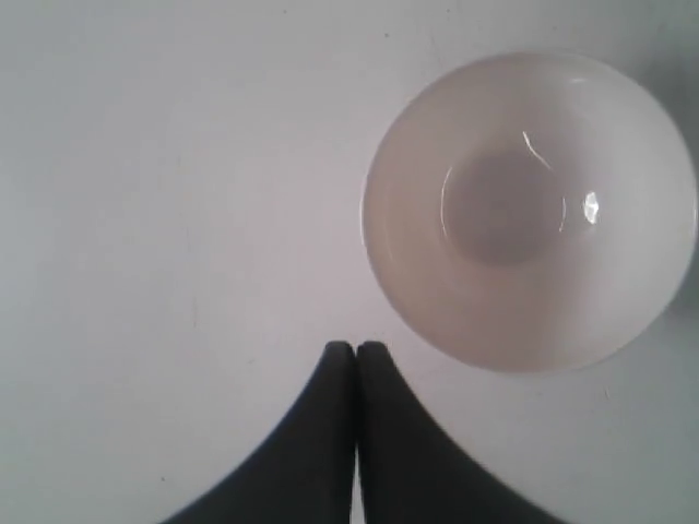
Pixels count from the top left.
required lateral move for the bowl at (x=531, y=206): right
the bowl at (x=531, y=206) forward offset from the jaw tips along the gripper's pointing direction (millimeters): 130
